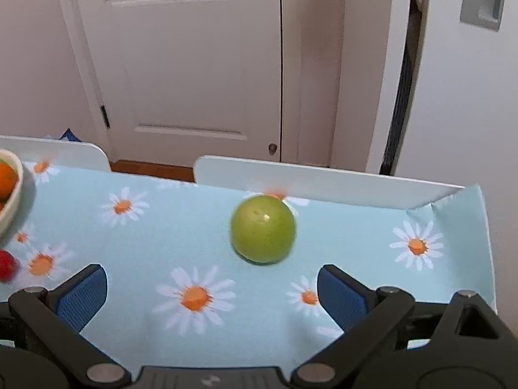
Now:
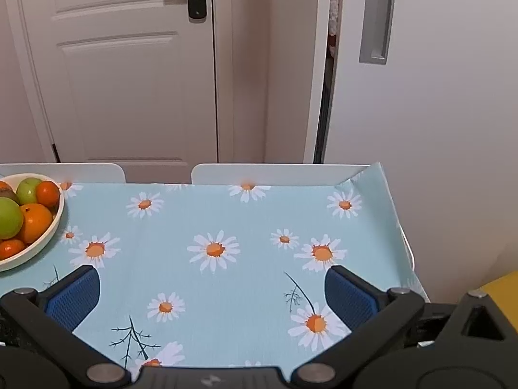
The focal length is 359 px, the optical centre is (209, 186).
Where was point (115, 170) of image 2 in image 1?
[97, 155]
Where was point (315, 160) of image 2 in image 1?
[386, 159]
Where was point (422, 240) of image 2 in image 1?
[503, 281]
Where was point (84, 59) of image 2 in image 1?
[134, 15]
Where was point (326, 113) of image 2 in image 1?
[406, 95]
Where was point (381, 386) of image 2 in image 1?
on the gripper
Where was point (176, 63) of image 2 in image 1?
[236, 23]
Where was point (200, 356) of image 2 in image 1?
out of view
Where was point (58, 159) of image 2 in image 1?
[107, 122]
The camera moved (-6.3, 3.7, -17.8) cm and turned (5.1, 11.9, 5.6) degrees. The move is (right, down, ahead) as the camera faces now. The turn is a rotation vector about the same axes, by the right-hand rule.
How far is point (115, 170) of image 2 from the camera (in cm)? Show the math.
Same point in image 1: (97, 155)
Lens distortion: small
With the camera's turn undone = (97, 155) rotated by (-5.1, -11.9, -5.6) degrees = (7, 202)
Shift in x = 7 − 115 = -108 px
Pixels from centre = 7 − 209 = -202 px
Depth = (focal length × move right − pixels from centre × move ahead) / shift = (359 × (-6.3) − (-202) × (-17.8)) / (-108) = (-2261.7 − 3595.6) / (-108) = -5857.3 / (-108) = 54.2 cm
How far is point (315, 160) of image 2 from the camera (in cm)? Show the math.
Same point in image 1: (386, 159)
Lens distortion: too large to triangulate
Estimated depth ≈ 59.7 cm
